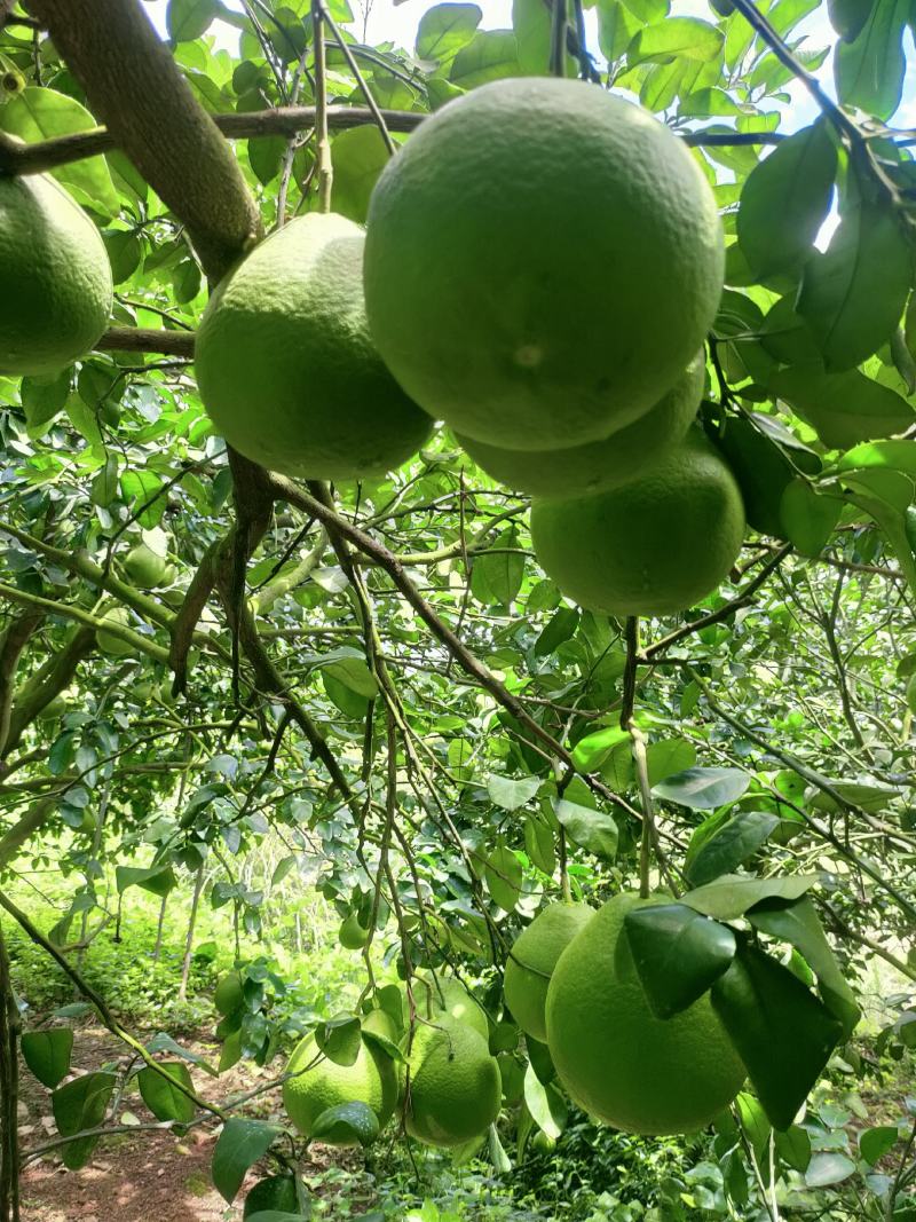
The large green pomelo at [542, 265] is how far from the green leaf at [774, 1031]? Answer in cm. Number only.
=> 41.9
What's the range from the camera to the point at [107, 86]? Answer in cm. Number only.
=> 65.1
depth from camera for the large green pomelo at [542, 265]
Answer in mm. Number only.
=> 500
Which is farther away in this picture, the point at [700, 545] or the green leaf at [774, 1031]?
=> point at [700, 545]
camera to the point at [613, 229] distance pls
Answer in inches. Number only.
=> 20.1
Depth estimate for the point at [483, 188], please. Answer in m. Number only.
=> 0.513
